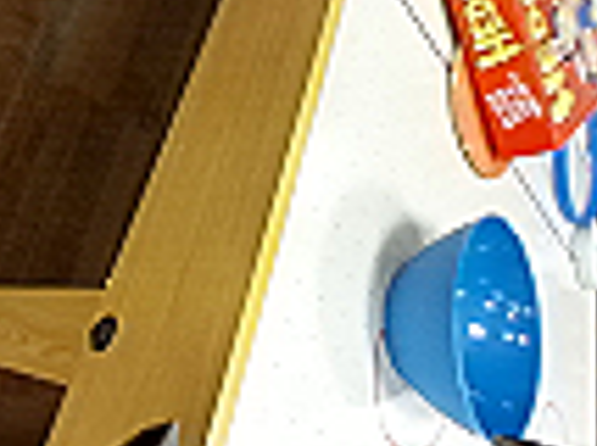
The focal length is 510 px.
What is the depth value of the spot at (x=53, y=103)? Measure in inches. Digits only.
38.1

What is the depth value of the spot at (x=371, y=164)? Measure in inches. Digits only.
15.1

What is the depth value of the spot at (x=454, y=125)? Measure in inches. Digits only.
19.8

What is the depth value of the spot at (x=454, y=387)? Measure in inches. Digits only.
12.4

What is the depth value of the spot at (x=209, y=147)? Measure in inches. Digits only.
13.6

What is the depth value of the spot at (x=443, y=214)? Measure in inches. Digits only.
18.5

